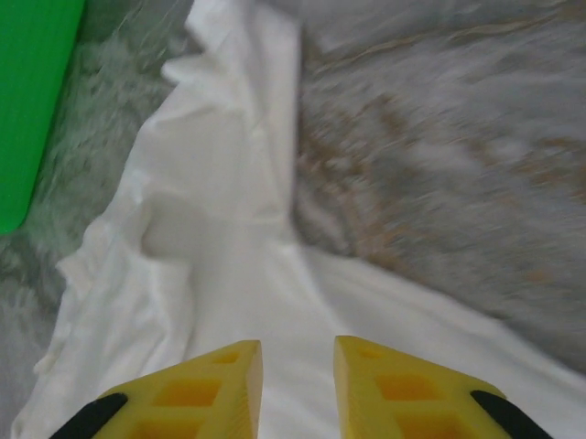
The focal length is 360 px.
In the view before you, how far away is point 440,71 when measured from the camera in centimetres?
20.7

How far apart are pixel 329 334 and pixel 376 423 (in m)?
0.16

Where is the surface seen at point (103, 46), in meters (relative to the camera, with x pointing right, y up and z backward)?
(-0.211, 0.192, -0.390)

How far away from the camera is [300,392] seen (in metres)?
0.21

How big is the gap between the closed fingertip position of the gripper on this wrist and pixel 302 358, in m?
0.14

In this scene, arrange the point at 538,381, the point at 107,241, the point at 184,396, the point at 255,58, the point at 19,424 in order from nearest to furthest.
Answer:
the point at 184,396, the point at 538,381, the point at 255,58, the point at 107,241, the point at 19,424

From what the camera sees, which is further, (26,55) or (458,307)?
(26,55)

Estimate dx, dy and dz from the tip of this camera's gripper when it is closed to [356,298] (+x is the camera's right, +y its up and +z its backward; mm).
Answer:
(36, -11, -117)

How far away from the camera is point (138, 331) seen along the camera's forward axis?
26.1 cm

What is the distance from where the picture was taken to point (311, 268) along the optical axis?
0.23m

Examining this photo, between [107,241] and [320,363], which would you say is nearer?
[320,363]

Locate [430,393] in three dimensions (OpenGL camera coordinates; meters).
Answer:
(0.026, -0.033, -0.068)

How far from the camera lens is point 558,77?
17.8 cm

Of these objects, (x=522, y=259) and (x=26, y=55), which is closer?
(x=522, y=259)

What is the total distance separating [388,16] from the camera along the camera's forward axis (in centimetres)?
22.8

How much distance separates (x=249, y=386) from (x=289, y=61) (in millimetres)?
238

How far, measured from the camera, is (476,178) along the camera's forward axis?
7.45 inches

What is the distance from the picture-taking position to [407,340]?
193 mm

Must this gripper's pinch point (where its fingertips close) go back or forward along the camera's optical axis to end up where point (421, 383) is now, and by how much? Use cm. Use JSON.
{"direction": "back", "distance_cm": 2.3}

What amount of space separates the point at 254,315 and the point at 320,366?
0.183 feet

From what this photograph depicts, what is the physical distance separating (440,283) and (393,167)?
71 millimetres

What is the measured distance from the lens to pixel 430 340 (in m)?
0.19

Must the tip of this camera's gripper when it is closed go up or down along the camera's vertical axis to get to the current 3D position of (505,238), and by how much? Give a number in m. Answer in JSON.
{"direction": "up", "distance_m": 0.026}

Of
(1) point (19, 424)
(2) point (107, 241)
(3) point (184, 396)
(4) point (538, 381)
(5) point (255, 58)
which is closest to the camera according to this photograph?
(3) point (184, 396)

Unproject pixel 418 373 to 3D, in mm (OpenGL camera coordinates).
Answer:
(25, -31, -71)

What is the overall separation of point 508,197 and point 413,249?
5.4 centimetres
